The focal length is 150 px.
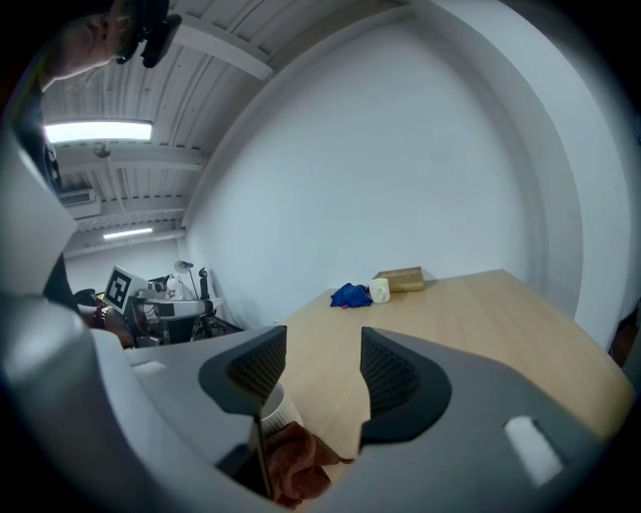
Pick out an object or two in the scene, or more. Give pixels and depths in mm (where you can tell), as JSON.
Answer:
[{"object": "cardboard box", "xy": [401, 280], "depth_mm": 616}, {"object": "mug", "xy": [281, 406]}]

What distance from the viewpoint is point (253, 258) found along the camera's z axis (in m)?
1.469

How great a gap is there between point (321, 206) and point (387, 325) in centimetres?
74.7

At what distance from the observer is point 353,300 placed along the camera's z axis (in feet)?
2.093

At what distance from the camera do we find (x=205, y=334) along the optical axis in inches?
48.41

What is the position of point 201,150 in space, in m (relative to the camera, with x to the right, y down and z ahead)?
(-1.943, -1.669, 1.760)

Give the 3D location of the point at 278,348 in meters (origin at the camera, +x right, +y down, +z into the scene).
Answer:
(-0.026, 0.057, 0.081)

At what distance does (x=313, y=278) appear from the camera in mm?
1065

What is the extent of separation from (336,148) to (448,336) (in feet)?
3.240

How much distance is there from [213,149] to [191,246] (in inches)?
91.33

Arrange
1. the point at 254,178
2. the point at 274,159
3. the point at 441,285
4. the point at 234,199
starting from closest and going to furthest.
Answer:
1. the point at 441,285
2. the point at 274,159
3. the point at 254,178
4. the point at 234,199

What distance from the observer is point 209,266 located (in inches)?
91.87

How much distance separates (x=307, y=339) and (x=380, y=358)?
461 mm

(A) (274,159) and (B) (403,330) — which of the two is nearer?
(B) (403,330)

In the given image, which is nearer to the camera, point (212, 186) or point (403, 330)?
point (403, 330)

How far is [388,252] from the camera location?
740mm

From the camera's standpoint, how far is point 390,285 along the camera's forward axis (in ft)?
2.119

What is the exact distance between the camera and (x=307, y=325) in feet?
1.869
